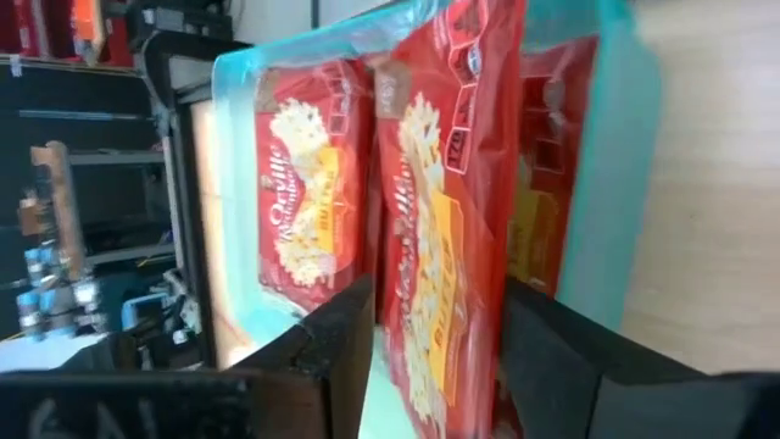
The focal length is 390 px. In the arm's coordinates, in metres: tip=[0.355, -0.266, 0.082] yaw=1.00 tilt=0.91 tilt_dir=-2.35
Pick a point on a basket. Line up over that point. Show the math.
Basket: pixel (609, 183)
Spot straight below the gripper: (447, 284)
Error right in the picture ≈ 0.012 m
Error up in the picture ≈ 0.026 m
Picture right, in the arm's axes = (cos(yaw), sin(yaw)) = (cos(1.00), sin(1.00)) = (0.540, 0.841)
Picture up, in the arm's axes = (-sin(yaw), cos(yaw)) = (-0.841, 0.540)
Move = error right × picture right + error up × picture up = 0.012 × (0.540, 0.841) + 0.026 × (-0.841, 0.540) = (-0.015, 0.024) m
New position = tip + move = (0.355, -0.266) + (-0.015, 0.024) = (0.340, -0.242) m
Distance to move = √((-0.015)² + 0.024²) = 0.028 m
Lined up before the move (within 0.02 m)? 0.028 ≥ 0.02, so no
